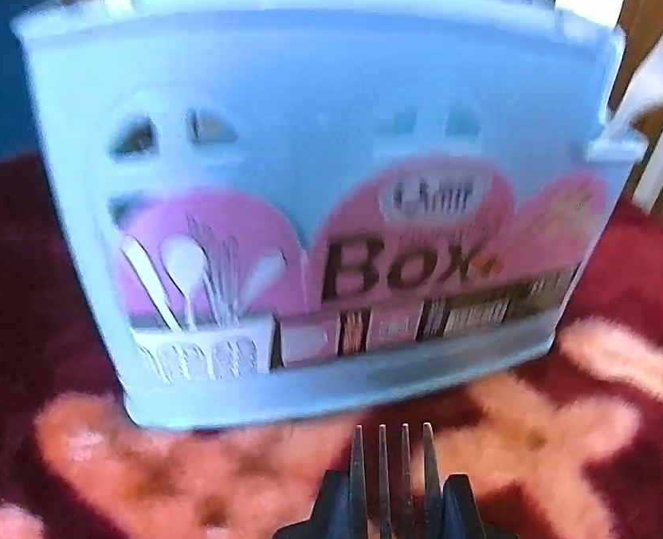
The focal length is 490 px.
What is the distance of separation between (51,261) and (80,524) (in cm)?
15.6

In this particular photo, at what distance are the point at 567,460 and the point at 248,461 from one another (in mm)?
117

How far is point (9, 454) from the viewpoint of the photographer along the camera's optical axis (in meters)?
0.147

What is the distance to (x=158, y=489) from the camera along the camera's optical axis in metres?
0.143

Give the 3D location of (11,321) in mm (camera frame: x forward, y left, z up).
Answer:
(203, 158, -17)

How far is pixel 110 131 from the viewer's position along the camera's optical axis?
3.93 inches

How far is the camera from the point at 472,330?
0.176 m

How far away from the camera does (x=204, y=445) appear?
0.519ft

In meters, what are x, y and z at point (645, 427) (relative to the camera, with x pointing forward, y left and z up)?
(0.169, -0.133, -0.063)

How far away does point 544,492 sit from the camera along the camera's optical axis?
0.146m

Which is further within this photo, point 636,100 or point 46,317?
point 46,317

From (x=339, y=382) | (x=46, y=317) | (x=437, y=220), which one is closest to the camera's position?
(x=437, y=220)

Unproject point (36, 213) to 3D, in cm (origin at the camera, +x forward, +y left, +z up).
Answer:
(27.6, 19.2, 4.5)

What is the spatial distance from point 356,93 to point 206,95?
33 millimetres

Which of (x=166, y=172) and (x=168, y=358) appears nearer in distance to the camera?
(x=166, y=172)

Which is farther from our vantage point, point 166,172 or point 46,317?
point 46,317

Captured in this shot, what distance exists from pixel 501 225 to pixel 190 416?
0.401 ft

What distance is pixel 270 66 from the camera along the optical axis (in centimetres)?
9.8

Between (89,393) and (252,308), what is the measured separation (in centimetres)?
9.1

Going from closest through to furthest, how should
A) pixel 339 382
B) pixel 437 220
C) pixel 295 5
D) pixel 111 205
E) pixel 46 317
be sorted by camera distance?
pixel 295 5 < pixel 111 205 < pixel 437 220 < pixel 339 382 < pixel 46 317

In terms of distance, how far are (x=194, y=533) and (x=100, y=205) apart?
0.099m

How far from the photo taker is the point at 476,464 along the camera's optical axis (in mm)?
155

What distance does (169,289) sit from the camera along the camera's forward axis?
128mm
